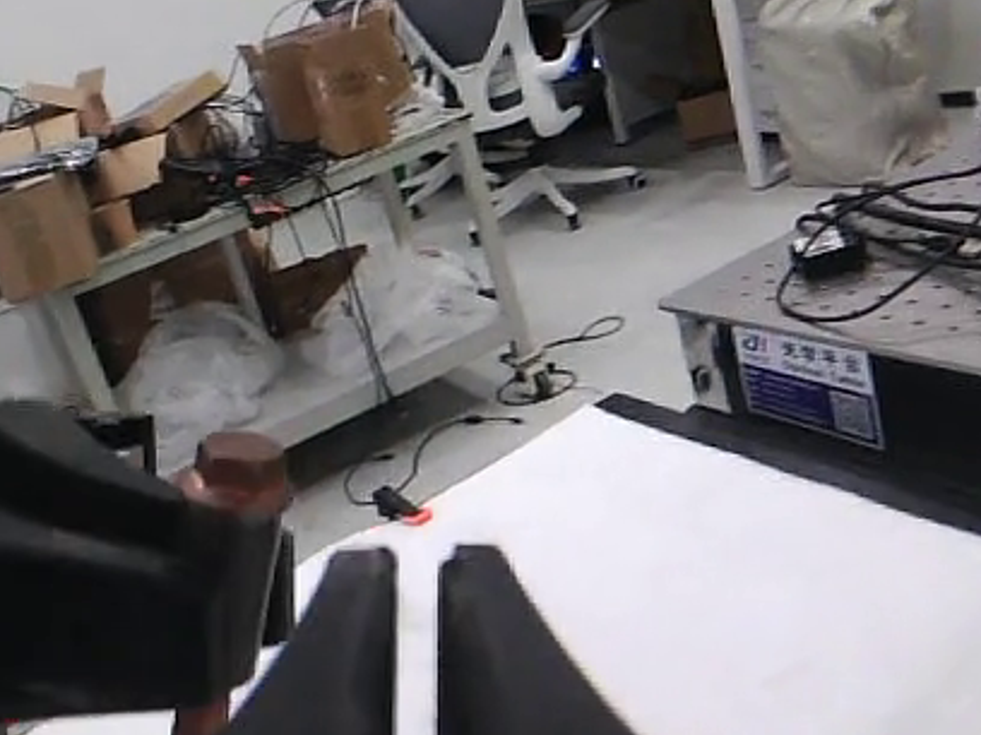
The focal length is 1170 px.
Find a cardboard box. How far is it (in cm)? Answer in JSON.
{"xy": [32, 229], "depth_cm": 220.3}
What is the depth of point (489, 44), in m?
3.56
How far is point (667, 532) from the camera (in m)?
0.71
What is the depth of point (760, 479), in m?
0.73
